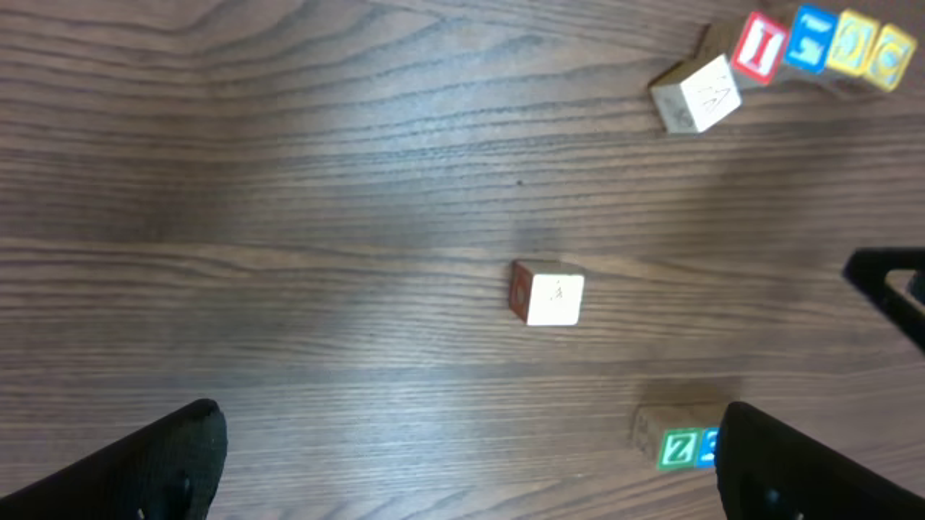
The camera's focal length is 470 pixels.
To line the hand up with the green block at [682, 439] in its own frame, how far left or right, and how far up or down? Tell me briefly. Move 0.145 m to the right and 0.170 m down.
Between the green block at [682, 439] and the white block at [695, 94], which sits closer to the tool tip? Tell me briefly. The white block sits closer.
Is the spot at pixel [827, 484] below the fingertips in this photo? Yes.
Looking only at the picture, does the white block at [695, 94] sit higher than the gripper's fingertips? Yes.
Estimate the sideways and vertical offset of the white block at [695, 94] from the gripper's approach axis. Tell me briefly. It's 0.124 m to the right and 0.042 m up.
